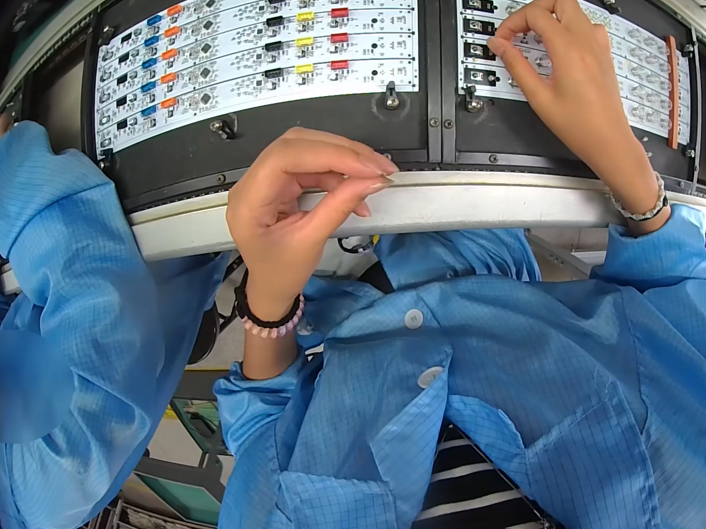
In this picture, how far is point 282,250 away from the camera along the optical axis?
17.6 centimetres

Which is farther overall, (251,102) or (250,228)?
(251,102)

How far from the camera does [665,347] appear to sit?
0.443ft

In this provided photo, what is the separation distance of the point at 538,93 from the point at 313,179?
15.7 centimetres

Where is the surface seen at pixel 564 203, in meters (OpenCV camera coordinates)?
(0.173, -0.055, 0.218)

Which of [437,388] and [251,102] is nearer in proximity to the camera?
[437,388]

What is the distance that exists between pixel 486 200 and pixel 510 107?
0.08m

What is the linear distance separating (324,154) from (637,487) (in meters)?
0.22

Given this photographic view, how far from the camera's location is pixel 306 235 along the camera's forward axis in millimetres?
173

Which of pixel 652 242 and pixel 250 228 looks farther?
pixel 652 242

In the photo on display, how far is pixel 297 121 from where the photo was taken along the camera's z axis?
8.47 inches

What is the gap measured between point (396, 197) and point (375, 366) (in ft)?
0.44

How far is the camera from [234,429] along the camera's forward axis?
11.38 inches

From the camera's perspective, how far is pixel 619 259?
0.21 metres

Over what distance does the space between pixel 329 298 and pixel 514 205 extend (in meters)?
0.28

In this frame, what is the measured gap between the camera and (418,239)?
40.1cm

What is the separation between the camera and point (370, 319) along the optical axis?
1.070ft

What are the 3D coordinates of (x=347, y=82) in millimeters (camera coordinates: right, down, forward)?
(-10, -131, 203)

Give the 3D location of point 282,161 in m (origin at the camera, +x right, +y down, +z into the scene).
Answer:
(-0.033, -0.046, 0.134)

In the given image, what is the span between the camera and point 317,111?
214mm

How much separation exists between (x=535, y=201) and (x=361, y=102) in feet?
0.51
